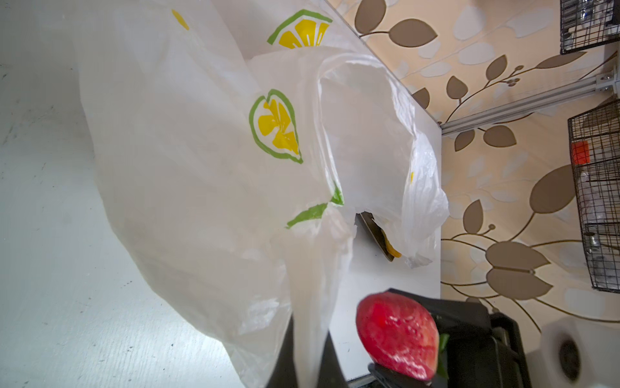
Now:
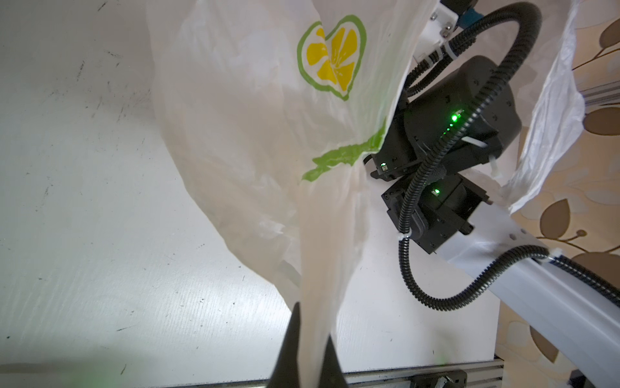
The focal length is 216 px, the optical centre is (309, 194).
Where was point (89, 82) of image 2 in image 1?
out of view
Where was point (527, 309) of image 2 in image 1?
moved
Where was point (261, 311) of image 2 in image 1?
[206, 347]
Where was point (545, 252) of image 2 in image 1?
moved
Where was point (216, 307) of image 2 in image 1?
[150, 353]
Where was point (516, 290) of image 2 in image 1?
moved
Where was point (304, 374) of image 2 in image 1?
on the gripper
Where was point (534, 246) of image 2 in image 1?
moved
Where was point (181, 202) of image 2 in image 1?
[99, 235]
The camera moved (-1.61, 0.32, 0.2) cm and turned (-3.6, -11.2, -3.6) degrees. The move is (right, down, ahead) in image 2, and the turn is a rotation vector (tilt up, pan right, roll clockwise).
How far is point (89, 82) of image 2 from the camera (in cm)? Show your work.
In image 1: out of view, so can't triangulate
Depth by eye: about 21.9 cm
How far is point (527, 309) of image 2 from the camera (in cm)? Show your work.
In image 1: it moved, so can't triangulate
Depth by eye: about 18.9 cm
